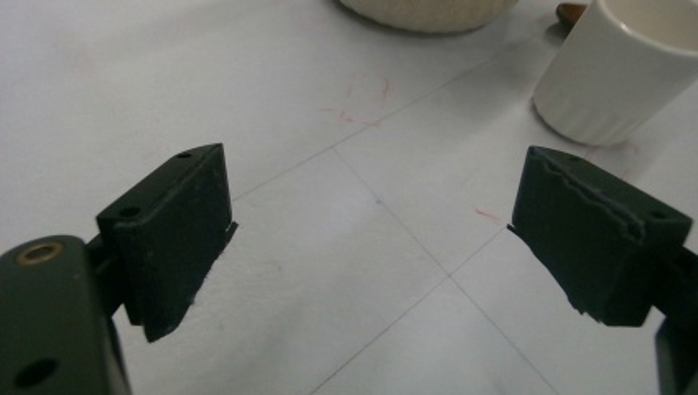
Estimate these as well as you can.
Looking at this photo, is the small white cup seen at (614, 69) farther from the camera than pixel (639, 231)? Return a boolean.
true

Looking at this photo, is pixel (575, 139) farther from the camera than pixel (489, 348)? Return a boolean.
true

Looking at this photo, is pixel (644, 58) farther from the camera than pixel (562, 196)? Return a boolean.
true

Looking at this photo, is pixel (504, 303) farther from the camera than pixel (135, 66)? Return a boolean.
false

